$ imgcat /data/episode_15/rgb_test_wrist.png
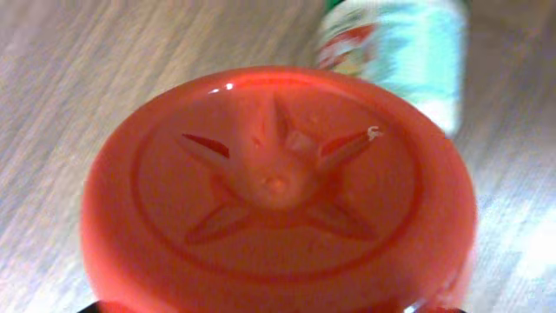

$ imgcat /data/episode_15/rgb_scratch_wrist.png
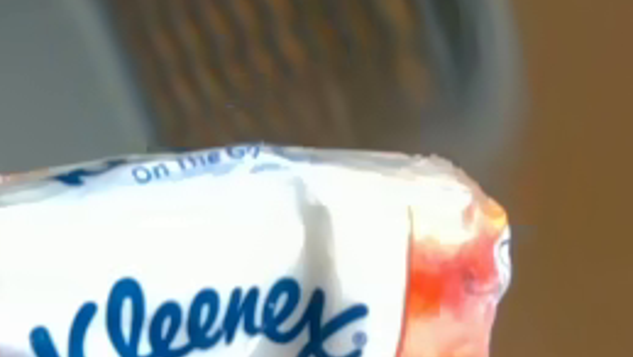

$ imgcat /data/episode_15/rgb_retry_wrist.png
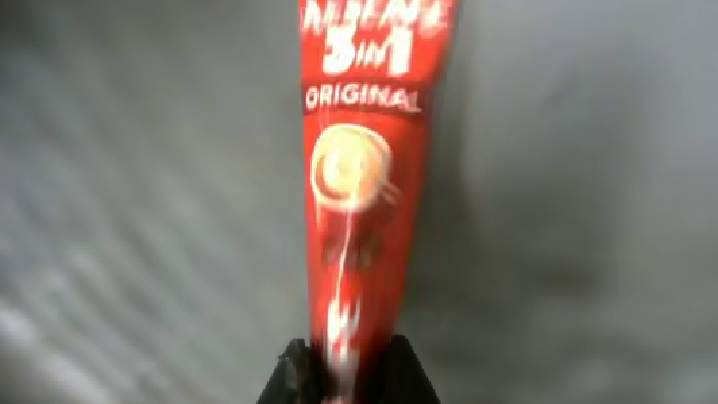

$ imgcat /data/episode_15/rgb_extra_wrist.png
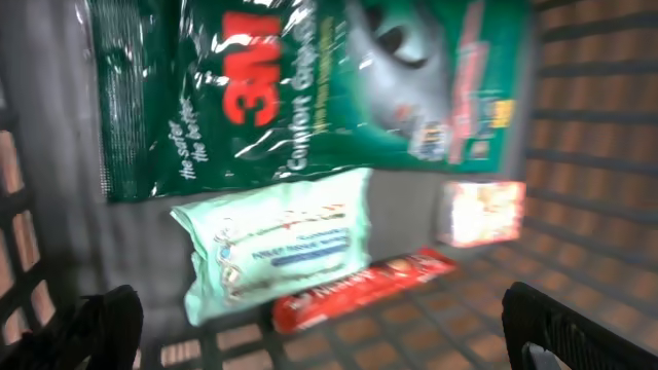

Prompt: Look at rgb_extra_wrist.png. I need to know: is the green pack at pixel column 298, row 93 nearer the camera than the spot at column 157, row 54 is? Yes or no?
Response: No.

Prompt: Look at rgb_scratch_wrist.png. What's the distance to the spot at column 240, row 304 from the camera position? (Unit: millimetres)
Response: 67 mm.

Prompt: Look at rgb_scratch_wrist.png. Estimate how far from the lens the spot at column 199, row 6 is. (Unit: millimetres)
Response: 482 mm.

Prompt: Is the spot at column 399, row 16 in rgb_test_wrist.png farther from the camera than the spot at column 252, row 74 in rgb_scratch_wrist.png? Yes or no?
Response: No.

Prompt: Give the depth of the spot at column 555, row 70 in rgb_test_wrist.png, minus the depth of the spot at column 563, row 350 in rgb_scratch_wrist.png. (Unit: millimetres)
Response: -506 mm.

